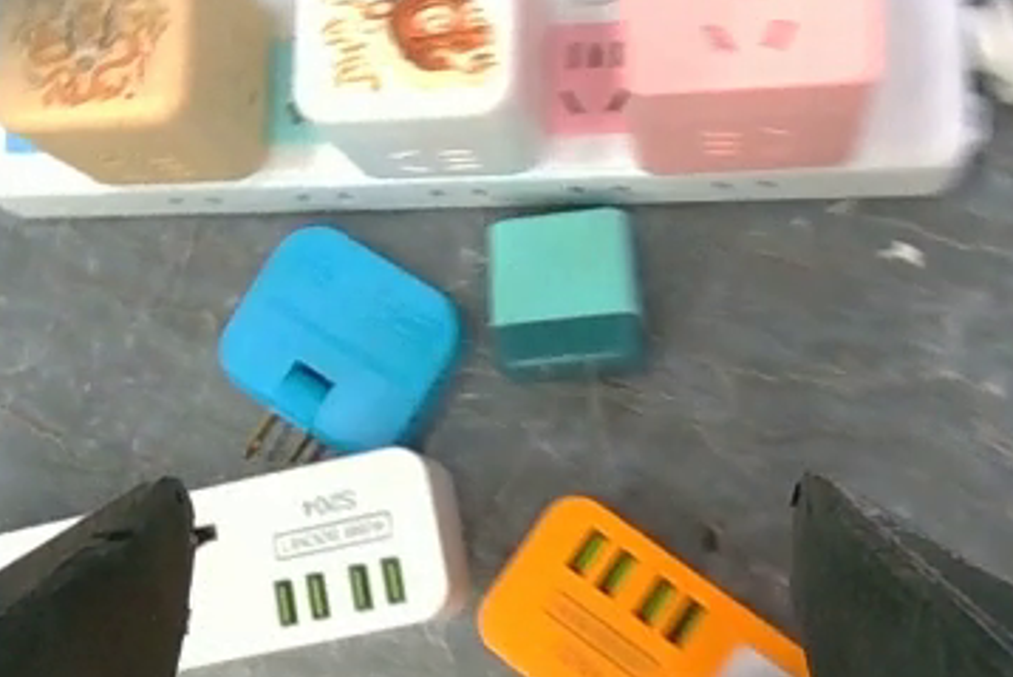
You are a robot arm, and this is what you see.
What's the actual width across the blue plug?
[a] 6.9 centimetres
[b] 10.2 centimetres

[a]

How much jaw opening does the teal charger at (570, 330) require?
[a] 2.1 centimetres
[b] 1.0 centimetres
[c] 8.3 centimetres
[d] 4.2 centimetres

[d]

I want to know how far the blue plug is from the camera.
[a] 68.4 centimetres
[b] 36.5 centimetres

[b]

